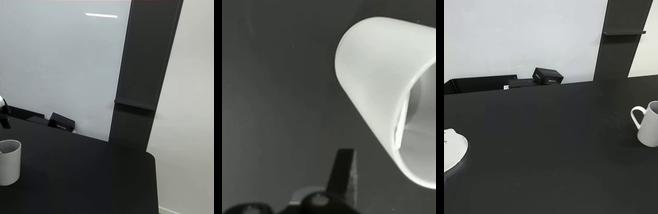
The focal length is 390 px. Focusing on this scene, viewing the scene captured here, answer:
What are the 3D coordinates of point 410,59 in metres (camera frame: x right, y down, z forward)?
(0.041, -0.024, 0.193)

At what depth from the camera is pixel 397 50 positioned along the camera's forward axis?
0.690 ft

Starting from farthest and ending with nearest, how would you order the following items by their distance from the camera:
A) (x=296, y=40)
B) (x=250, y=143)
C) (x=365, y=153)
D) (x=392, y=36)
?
1. (x=365, y=153)
2. (x=250, y=143)
3. (x=296, y=40)
4. (x=392, y=36)

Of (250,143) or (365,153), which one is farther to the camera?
(365,153)

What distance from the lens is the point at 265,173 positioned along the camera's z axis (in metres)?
0.33

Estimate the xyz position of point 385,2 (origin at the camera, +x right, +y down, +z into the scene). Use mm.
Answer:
(44, -81, 299)

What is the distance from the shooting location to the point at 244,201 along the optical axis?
0.33 m

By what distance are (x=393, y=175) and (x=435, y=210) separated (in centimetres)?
7.4

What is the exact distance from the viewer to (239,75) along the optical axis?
292 millimetres

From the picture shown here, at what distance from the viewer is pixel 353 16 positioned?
29.6 cm

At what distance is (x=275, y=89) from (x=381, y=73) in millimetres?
114

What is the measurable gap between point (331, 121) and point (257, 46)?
8.5cm

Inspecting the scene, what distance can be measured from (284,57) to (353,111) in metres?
0.07

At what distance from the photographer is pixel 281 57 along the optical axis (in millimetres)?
295

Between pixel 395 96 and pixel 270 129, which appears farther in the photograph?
pixel 270 129

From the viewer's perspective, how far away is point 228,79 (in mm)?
291

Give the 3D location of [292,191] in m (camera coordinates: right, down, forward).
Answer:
(-0.030, 0.072, 0.339)

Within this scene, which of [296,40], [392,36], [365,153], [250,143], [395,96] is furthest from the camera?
[365,153]

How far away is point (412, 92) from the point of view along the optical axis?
0.32 m

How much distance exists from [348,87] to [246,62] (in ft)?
0.25

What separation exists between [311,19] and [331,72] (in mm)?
43

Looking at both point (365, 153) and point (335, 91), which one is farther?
point (365, 153)

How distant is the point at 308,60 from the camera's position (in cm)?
30.1
